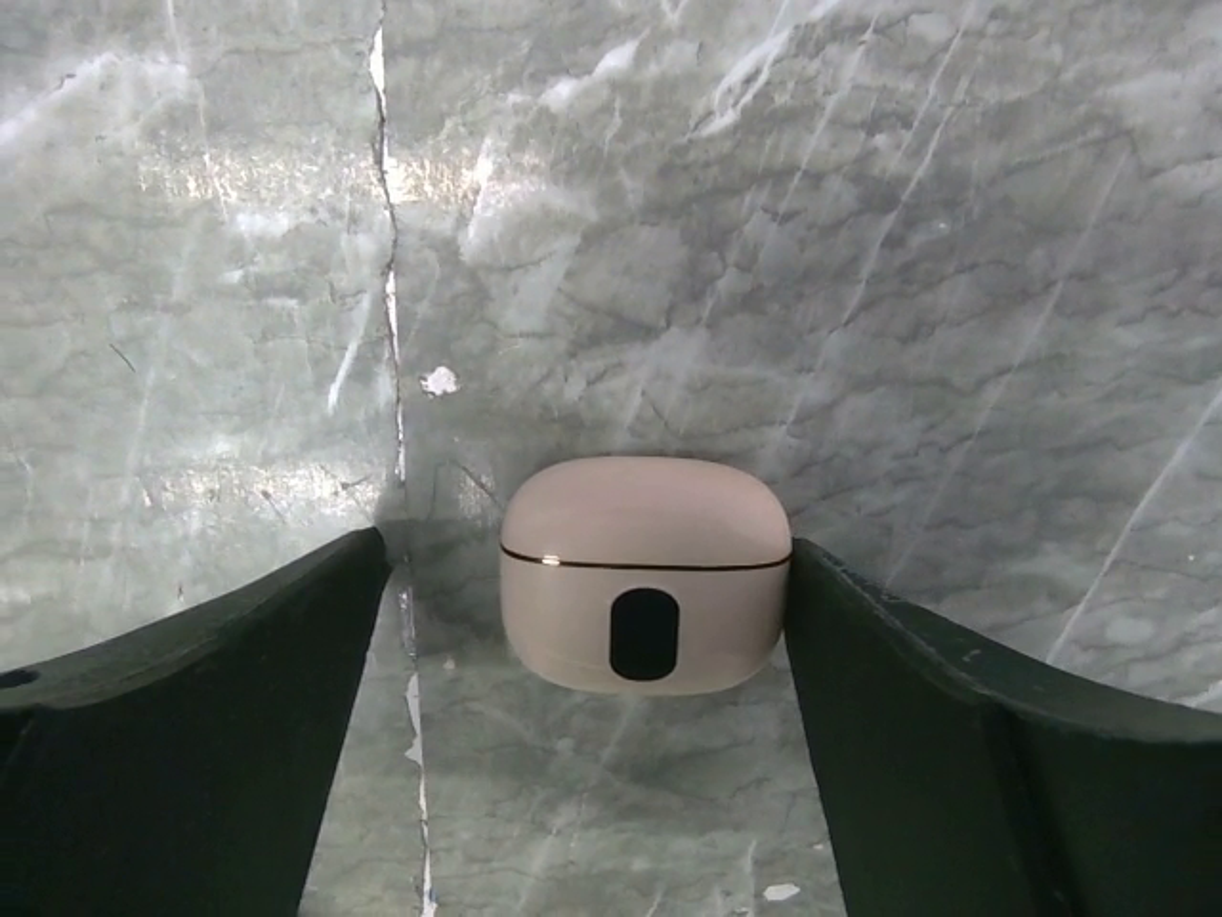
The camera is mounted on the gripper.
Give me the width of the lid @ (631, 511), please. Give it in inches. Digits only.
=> 0.8
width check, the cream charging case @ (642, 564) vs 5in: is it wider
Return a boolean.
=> False
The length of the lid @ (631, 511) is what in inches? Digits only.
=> 2.0
